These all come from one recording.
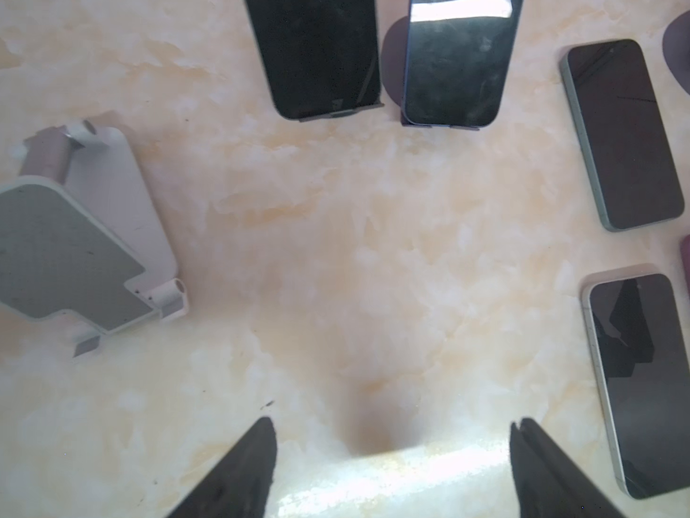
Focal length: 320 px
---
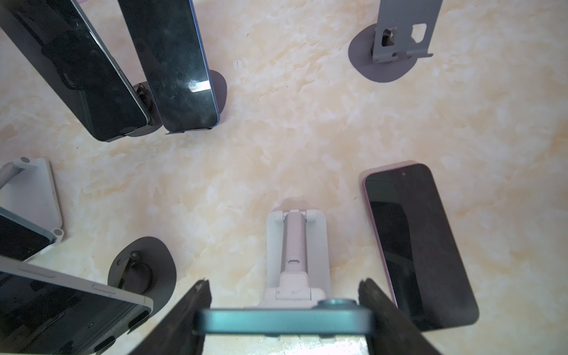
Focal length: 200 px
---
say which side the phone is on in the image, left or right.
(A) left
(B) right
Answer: B
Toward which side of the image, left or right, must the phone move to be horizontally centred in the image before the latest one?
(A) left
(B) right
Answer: A
